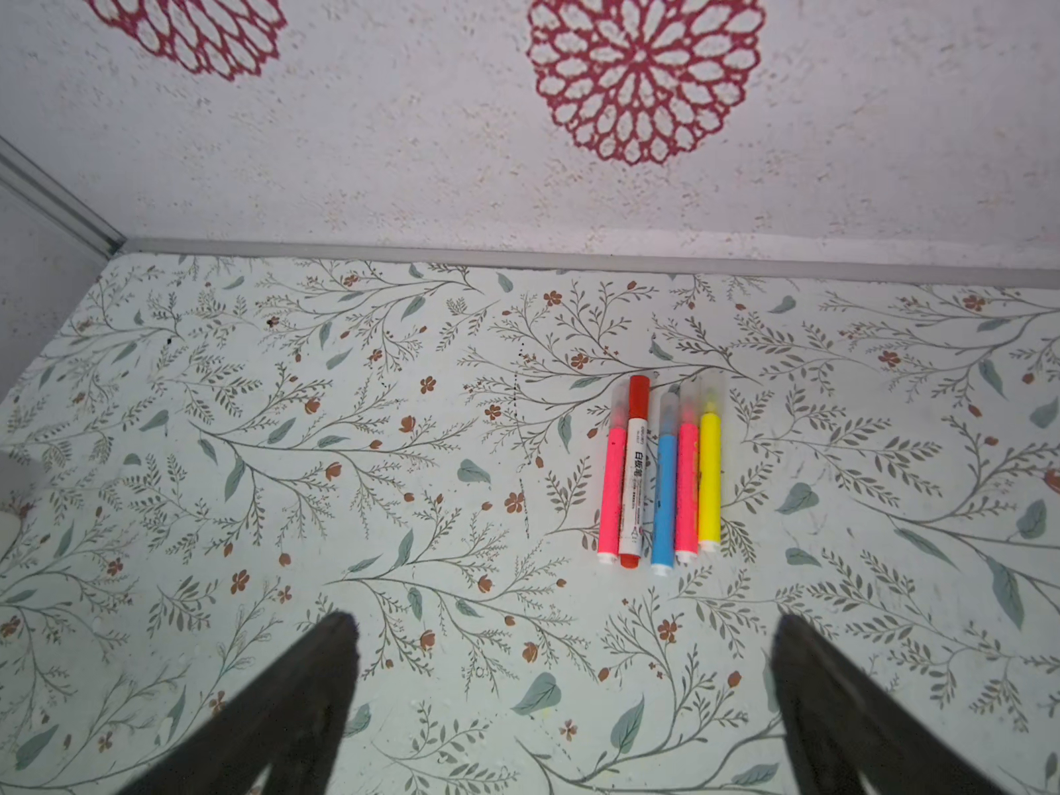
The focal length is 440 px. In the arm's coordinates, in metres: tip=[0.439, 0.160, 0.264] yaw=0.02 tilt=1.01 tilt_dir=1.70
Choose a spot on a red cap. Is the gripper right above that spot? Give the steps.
Red cap: pixel (638, 393)
Going straight down, the gripper lands at: (623, 658)
Error right in the image ≈ 0.027 m
Error up in the image ≈ 0.181 m
Image right, in the arm's axes = (cos(yaw), sin(yaw)) = (cos(0.02), sin(0.02)) = (1.000, 0.020)
Image up, in the arm's axes = (-sin(yaw), cos(yaw)) = (-0.020, 1.000)
Move = error right × image right + error up × image up = 0.027 × (1.000, 0.020) + 0.181 × (-0.020, 1.000) = (0.023, 0.182) m
Goal = tip + move = (0.439, 0.160) + (0.023, 0.182) = (0.462, 0.342) m
Distance to move = √(0.023² + 0.182²) = 0.183 m
Lined up (within 0.02 m)? 0.183 ≥ 0.02, so no
